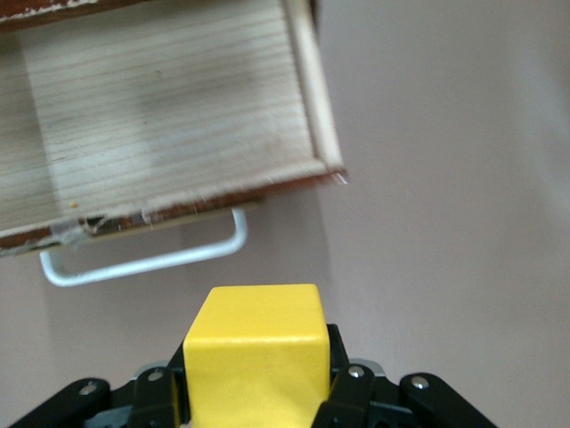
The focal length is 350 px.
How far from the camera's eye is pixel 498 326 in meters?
0.393

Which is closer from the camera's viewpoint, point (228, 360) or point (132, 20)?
point (228, 360)

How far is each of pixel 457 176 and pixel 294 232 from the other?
0.663 feet

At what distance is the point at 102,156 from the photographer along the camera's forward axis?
0.979ft

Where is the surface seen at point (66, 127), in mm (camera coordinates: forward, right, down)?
(300, -194, -77)

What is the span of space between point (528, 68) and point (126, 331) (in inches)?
22.56

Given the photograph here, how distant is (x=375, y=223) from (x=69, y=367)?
16.14 inches

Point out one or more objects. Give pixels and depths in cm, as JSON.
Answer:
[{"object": "small bright yellow cube", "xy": [253, 352], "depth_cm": 11.7}]

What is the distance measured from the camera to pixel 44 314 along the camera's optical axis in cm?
42.1

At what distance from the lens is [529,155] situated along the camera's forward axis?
39.9 cm

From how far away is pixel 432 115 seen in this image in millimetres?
407

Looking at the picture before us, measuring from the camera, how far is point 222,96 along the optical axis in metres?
0.293

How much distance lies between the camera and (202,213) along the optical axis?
25.9 cm

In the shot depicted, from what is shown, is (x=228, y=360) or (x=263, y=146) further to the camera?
(x=263, y=146)

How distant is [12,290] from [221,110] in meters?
0.364

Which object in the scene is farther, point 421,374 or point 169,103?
point 169,103

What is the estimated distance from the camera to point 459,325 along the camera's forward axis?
1.296ft

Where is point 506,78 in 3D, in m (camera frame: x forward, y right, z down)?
(0.404, 0.259, -0.161)
